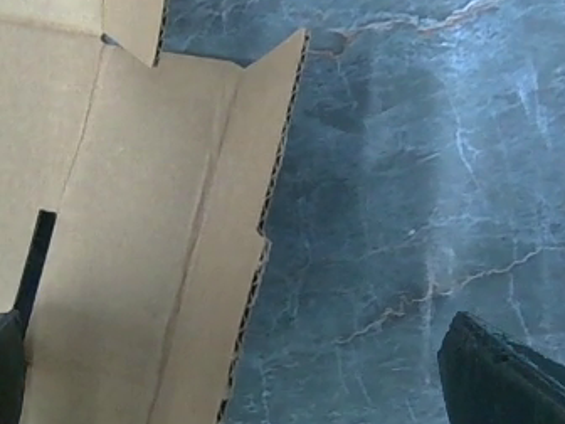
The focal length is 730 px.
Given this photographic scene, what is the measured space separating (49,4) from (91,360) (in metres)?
0.081

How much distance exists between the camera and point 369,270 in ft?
0.529

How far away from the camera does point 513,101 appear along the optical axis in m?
0.159

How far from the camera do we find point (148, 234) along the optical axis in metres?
0.161

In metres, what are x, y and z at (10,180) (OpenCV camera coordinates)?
(-0.062, -0.007, 0.162)

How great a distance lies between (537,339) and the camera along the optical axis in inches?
6.25

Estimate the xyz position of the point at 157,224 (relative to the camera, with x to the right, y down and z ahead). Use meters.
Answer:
(-0.028, 0.003, 0.161)

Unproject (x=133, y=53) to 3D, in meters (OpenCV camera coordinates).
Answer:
(-0.034, -0.036, 0.163)

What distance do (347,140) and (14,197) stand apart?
0.076 metres

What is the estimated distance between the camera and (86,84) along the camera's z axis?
163 mm

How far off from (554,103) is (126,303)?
10.2 cm

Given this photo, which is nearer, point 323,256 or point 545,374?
point 545,374

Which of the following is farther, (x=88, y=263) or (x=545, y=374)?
(x=88, y=263)

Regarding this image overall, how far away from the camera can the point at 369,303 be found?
6.35 inches

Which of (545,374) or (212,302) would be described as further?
(212,302)

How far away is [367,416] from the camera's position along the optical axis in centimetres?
16.1

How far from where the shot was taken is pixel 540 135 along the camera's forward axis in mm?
158

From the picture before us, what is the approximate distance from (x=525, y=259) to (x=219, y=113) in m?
0.074

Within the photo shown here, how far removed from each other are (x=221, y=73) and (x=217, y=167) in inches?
0.83

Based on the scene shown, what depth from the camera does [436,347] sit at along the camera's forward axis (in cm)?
16.0

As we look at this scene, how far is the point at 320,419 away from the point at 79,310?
0.059m
